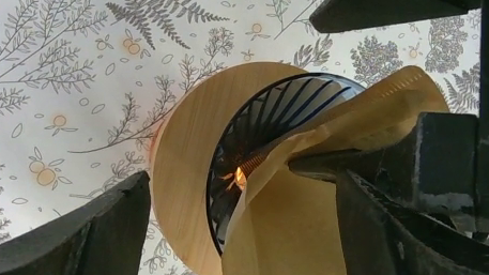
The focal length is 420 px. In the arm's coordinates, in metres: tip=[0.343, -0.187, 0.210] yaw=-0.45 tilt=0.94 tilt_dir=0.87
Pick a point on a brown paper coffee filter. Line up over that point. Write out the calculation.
Brown paper coffee filter: at (281, 259)
Going straight down, the gripper lands at: (207, 173)
Offset right in the image ~ 0.023 m
Offset up in the image ~ -0.033 m
Image right, in the arm's axes = (cos(yaw), sin(yaw)) = (cos(-0.45), sin(-0.45)) = (0.900, -0.435)
Image up, in the arm's axes = (-sin(yaw), cos(yaw)) = (0.435, 0.900)
Move = offset right * image right + offset up * image up = 0.023 * (0.900, -0.435) + (-0.033) * (0.435, 0.900) = (0.006, -0.040) m
Target = tip + move = (0.343, -0.187) + (0.006, -0.040) = (0.349, -0.227) m
Distance to move = sqrt(0.006**2 + (-0.040)**2) = 0.040 m
Lined up already (within 0.02 m)? 0.040 >= 0.02, so no
